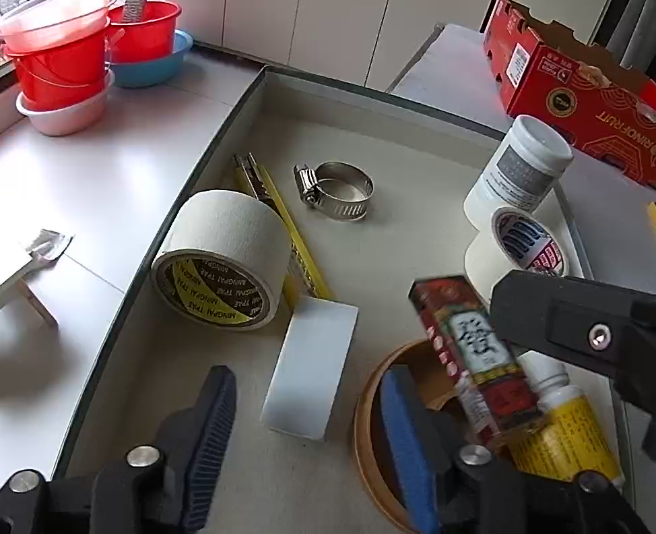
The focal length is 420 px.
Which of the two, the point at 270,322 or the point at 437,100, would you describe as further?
the point at 437,100

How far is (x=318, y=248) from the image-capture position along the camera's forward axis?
0.199 metres

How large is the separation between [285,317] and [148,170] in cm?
97.3

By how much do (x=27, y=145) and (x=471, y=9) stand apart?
136.2cm

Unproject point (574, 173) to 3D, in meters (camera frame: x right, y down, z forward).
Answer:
(0.236, -0.089, 0.337)

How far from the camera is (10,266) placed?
0.528 meters

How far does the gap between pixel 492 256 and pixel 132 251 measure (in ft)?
2.668

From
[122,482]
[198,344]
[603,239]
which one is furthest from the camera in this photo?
[603,239]

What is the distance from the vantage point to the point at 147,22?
41.62 inches

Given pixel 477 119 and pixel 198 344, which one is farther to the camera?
pixel 477 119

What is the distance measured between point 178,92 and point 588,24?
1.262 meters

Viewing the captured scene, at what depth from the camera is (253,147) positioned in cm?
24.0

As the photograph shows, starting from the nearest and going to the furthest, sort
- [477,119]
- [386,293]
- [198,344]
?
[198,344] < [386,293] < [477,119]

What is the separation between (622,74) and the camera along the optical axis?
476mm

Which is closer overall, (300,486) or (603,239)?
(300,486)

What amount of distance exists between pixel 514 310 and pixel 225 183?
0.159 metres

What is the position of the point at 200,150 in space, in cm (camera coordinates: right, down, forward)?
(-35.1, -32.3, 107.7)

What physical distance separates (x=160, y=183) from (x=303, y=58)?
0.687 meters

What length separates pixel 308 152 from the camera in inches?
9.79

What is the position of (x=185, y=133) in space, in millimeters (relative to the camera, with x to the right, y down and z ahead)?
(-413, -393, 1117)

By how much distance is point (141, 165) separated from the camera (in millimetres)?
999

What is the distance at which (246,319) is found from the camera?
15.5 cm

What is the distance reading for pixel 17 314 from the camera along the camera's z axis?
66.7 cm
